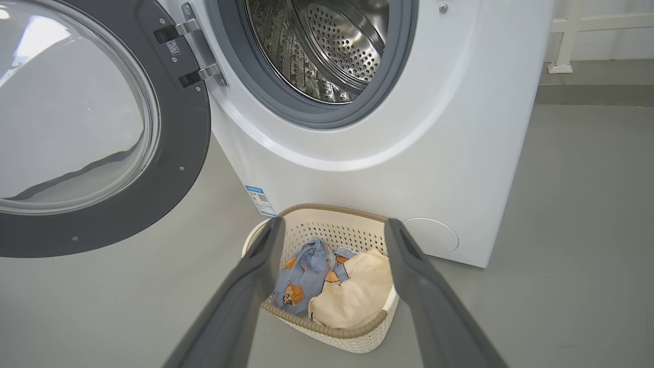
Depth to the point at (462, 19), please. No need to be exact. ~25 centimeters.
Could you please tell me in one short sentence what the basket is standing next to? The basket is next to the front of the washing machine.
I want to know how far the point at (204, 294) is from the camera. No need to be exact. ~57 centimeters.
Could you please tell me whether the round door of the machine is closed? No, it is open.
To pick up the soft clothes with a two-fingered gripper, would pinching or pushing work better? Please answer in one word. Pinching
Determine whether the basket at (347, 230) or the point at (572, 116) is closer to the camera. The basket at (347, 230).
